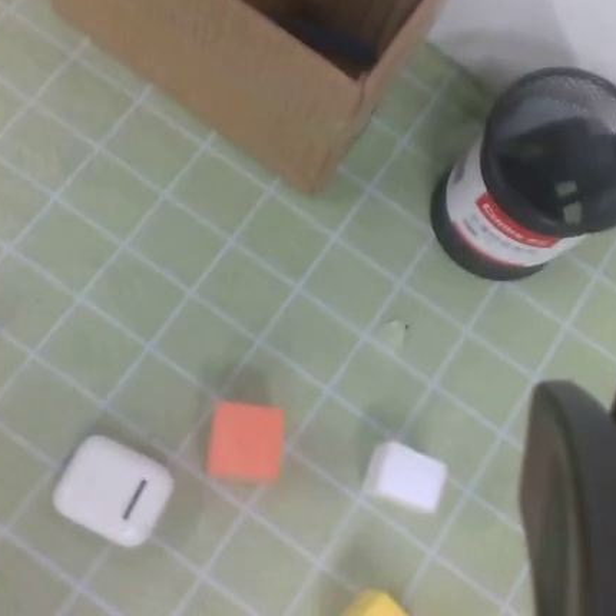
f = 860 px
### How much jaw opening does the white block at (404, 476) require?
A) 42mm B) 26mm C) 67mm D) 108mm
A

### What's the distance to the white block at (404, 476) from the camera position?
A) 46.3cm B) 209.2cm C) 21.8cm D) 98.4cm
A

